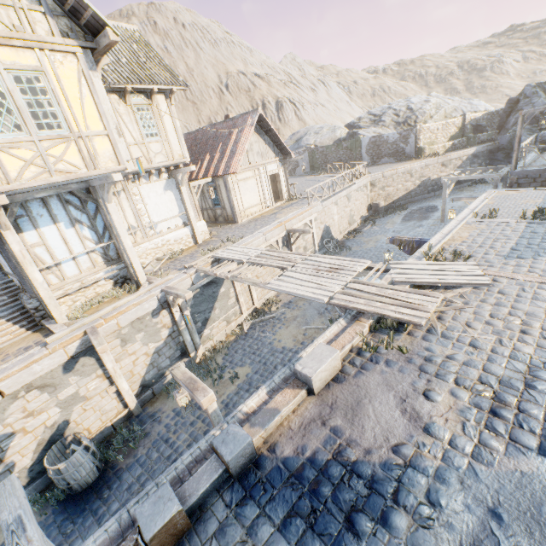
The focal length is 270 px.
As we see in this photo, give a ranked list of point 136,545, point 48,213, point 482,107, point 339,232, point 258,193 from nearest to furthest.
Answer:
point 136,545, point 48,213, point 258,193, point 339,232, point 482,107

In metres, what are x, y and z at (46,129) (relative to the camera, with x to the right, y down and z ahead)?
(-5.56, -3.53, 6.70)

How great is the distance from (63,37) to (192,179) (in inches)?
426

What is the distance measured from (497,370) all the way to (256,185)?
53.0 ft

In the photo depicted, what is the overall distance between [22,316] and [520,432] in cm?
1240

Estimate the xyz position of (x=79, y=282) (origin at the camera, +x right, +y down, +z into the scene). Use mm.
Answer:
(-6652, 338, 9398)

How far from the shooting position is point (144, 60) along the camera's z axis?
11797 mm

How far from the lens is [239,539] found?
294 cm

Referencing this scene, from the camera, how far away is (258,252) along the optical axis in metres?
10.6

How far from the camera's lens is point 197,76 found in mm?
66500

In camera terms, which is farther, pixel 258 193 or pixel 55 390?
pixel 258 193

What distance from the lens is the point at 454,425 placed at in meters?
3.57

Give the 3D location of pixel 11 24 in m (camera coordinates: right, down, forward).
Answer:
(-5.78, -5.49, 6.03)

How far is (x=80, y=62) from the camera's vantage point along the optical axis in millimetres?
7059

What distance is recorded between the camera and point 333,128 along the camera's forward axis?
3709 centimetres

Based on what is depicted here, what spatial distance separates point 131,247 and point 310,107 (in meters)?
68.1

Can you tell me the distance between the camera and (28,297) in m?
8.66

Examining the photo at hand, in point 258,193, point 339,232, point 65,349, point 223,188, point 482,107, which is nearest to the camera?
point 65,349

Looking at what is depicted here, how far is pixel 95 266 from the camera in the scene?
973 cm

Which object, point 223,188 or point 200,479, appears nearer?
point 200,479

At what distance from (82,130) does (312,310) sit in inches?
407

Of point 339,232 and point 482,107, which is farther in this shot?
point 482,107

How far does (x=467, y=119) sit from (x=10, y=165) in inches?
1458
